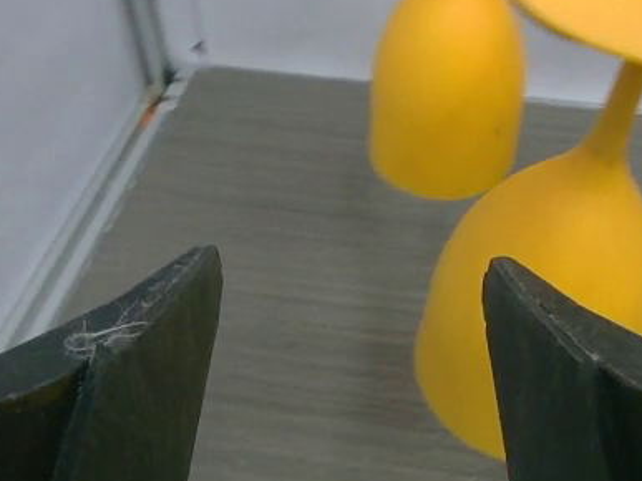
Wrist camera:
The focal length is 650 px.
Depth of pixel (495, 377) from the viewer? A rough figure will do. 14 cm.
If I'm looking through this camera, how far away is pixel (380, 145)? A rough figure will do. 33 cm.
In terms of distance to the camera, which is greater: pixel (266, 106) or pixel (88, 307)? Pixel (266, 106).
